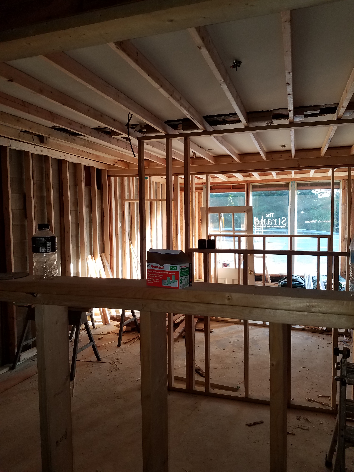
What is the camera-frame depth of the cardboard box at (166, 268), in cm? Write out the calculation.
Edges: (146, 268), (191, 268)
Real span across the view ~ 14.3 cm
Span in the image = 191 - 146 = 45 px
Focal length ~ 350 px
Depth = focal length * real span / span in the image = 350 * 14.3 / 45 = 111.2 cm
